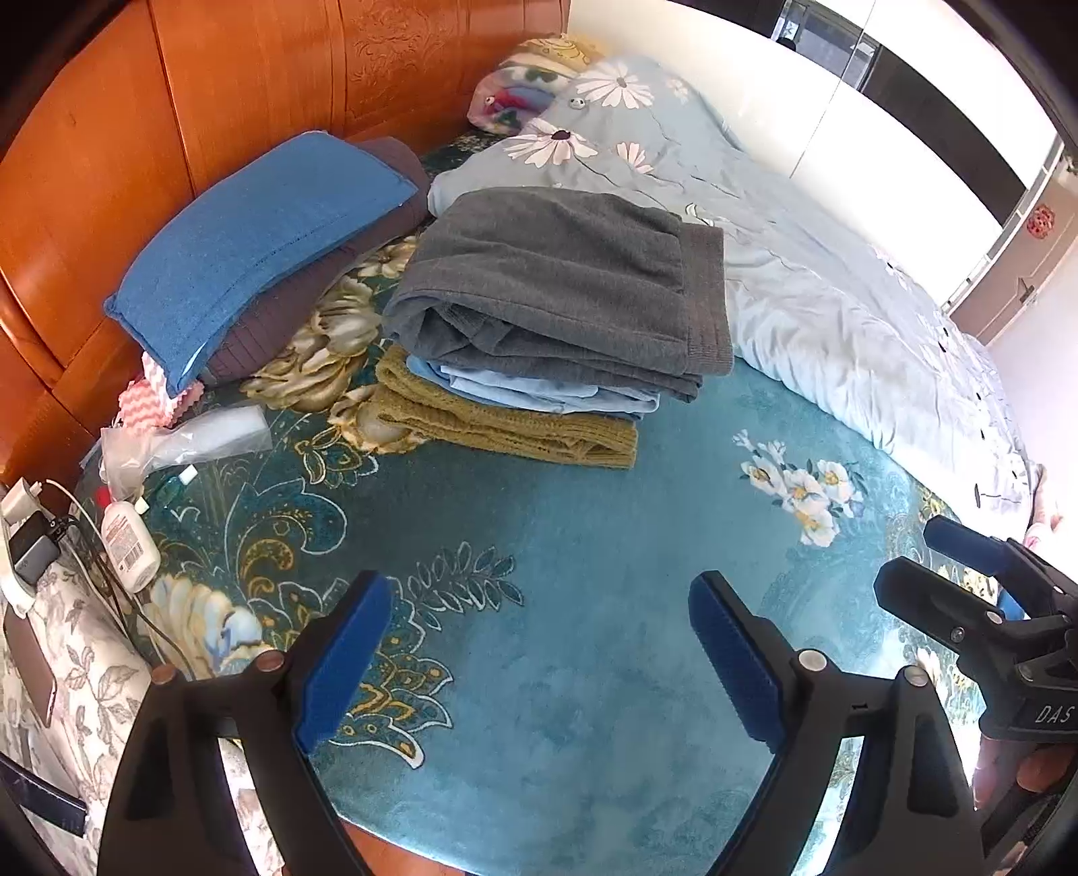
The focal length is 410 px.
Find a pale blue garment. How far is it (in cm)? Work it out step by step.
Location: (533, 395)
Edge pixels: (418, 375), (656, 409)
Span in the image = sqrt((656 - 418)^2 + (409 - 375)^2) = 240 px
Real span ≈ 21.3 cm
Depth = focal length * real span / span in the image = 410 * 21.3 / 240 = 36.4 cm
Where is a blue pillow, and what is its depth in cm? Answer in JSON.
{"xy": [263, 243], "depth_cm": 31.7}
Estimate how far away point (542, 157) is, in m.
0.594
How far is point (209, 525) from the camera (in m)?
0.303
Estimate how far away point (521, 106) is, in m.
0.691
